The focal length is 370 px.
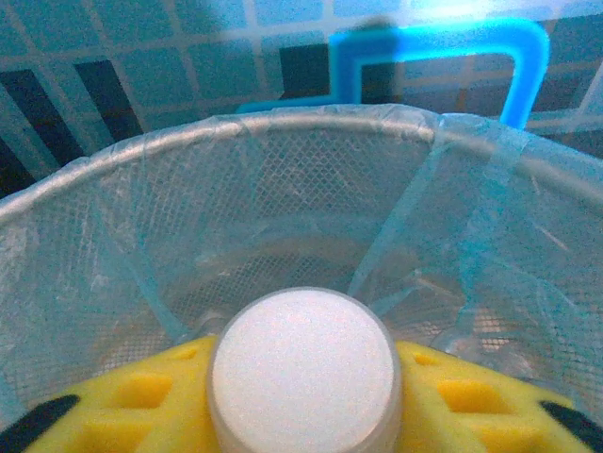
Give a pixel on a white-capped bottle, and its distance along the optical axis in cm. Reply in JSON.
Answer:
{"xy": [301, 363], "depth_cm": 7.0}

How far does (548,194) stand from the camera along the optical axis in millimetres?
121

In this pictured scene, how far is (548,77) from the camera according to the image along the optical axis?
8.02 inches

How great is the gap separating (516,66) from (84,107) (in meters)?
0.24

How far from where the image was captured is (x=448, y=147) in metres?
0.14

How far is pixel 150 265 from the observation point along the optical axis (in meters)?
0.18

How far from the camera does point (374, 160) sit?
160 mm

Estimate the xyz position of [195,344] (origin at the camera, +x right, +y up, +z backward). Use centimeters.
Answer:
(-2.5, -2.8, -8.5)

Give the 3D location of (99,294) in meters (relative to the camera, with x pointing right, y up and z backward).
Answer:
(-0.091, -0.031, -0.164)

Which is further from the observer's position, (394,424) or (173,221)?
(173,221)

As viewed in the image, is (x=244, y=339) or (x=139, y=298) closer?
(x=244, y=339)

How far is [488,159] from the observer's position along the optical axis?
134mm

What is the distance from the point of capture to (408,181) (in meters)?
0.16

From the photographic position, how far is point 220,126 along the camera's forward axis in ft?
0.52

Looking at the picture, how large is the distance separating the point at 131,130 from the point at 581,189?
0.22 meters

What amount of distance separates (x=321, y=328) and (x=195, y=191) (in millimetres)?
114

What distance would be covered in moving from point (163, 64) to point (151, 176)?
71mm
